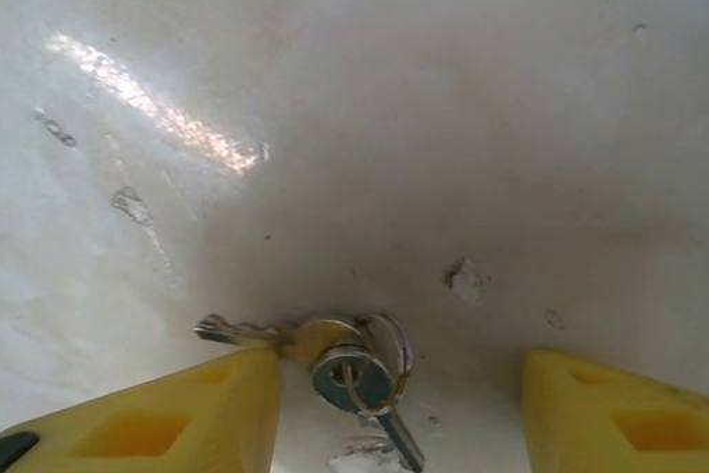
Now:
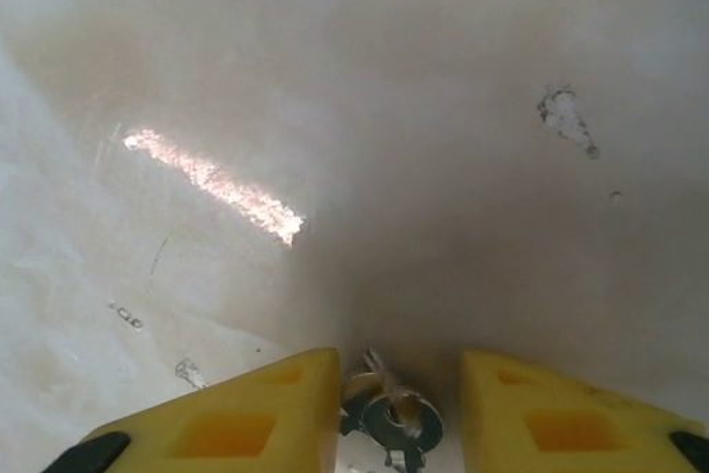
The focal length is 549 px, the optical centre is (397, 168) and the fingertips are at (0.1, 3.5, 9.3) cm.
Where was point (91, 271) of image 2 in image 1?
[14, 74]
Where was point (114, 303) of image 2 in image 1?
[42, 114]
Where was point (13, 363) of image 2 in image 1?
out of view
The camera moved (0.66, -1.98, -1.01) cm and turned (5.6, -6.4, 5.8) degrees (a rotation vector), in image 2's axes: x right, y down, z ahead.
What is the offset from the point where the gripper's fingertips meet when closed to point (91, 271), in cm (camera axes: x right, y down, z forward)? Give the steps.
Match in image 1: (14, 74)
Lens distortion: small
Without the rotation = (14, 74) rotated by (-5.6, 6.4, -5.8) degrees = (97, 166)
Disparity in y = 166 − 271 = -105 px
Pixels from centre = 166 − 168 = -2 px
Depth = (focal length × move down − pixels from centre × move ahead) ÷ disparity = (549 × (-1.98) − (-2) × (-1.01)) ÷ (-105) = (-1087.02 − 2.02) ÷ (-105) = -1089.04 ÷ (-105) = 10.4 cm
Right of the camera = (x − centre x) × depth ÷ focal length = (91 − 397) × 10.4 ÷ 549 = -5.8 cm
Down from the camera = (y − centre y) × depth ÷ focal length = (271 − 168) × 10.4 ÷ 549 = 2.0 cm
From the fingertips = (right, down, depth) − fingertips = (-5.8, 2.0, 10.4) − (0.1, 3.5, 9.3) = (-5.9, -1.5, 1.1) cm
Would closing now pinch that exact spot? no
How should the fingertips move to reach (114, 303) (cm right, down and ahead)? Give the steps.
Match in image 1: (42, 114)
Lens distortion: small
Without the rotation = (42, 114) rotated by (-5.6, 6.4, -5.8) degrees = (123, 200)
Disparity in y = 200 − 303 = -103 px
Pixels from centre = 200 − 168 = 32 px
Depth = (focal length × move down − pixels from centre × move ahead) ÷ disparity = (549 × (-1.98) − 32 × (-1.01)) ÷ (-103) = (-1087.02 − (-32.32)) ÷ (-103) = -1054.7 ÷ (-103) = 10.2 cm
Right of the camera = (x − centre x) × depth ÷ focal length = (114 − 397) × 10.2 ÷ 549 = -5.3 cm
Down from the camera = (y − centre y) × depth ÷ focal length = (303 − 168) × 10.2 ÷ 549 = 2.5 cm
From the fingertips = (right, down, depth) − fingertips = (-5.3, 2.5, 10.2) − (0.1, 3.5, 9.3) = (-5.4, -1.0, 0.9) cm
Would closing now pinch that exact spot? no
